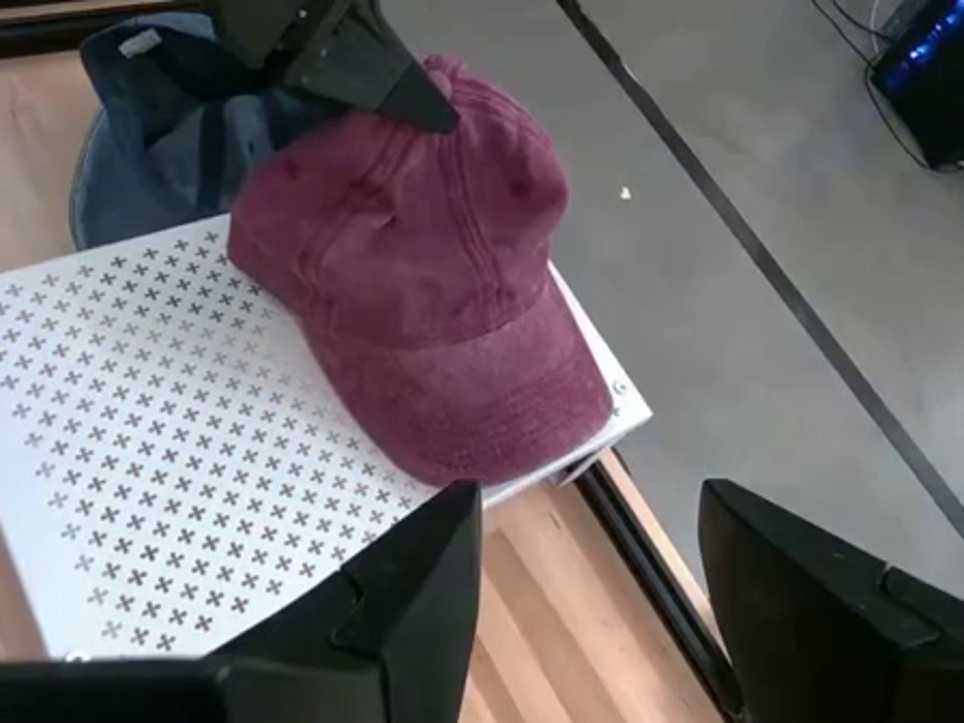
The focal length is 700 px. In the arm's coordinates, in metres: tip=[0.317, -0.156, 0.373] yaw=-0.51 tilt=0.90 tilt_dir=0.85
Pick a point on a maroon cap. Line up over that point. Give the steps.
Maroon cap: pixel (426, 279)
Going straight down, the gripper lands at: (421, 682)
Offset right in the picture: about -0.021 m
Offset up in the picture: about 0.176 m
Picture right, in the arm's axes = (cos(yaw), sin(yaw)) = (cos(-0.51), sin(-0.51)) = (0.873, -0.488)
Picture up, in the arm's axes = (-sin(yaw), cos(yaw)) = (0.488, 0.873)
Move = offset right * picture right + offset up * picture up = -0.021 * (0.873, -0.488) + 0.176 * (0.488, 0.873) = (0.068, 0.164) m
Goal = tip + move = (0.317, -0.156) + (0.068, 0.164) = (0.385, 0.008) m
Distance to move = sqrt(0.068^2 + 0.164^2) = 0.178 m
Lined up before moving (within 0.02 m)? 0.178 >= 0.02, so no
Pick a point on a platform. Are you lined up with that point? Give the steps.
Platform: pixel (157, 449)
Going straight down, the gripper lands at: (421, 682)
Offset right in the picture: about -0.136 m
Offset up in the picture: about 0.097 m
Picture right, in the arm's axes = (cos(yaw), sin(yaw)) = (cos(-0.51), sin(-0.51)) = (0.873, -0.488)
Picture up, in the arm's axes = (-sin(yaw), cos(yaw)) = (0.488, 0.873)
Move = offset right * picture right + offset up * picture up = -0.136 * (0.873, -0.488) + 0.097 * (0.488, 0.873) = (-0.071, 0.151) m
Goal = tip + move = (0.317, -0.156) + (-0.071, 0.151) = (0.246, -0.005) m
Distance to move = sqrt((-0.071)^2 + 0.151^2) = 0.167 m
Lined up (within 0.02 m)? 0.167 >= 0.02, so no
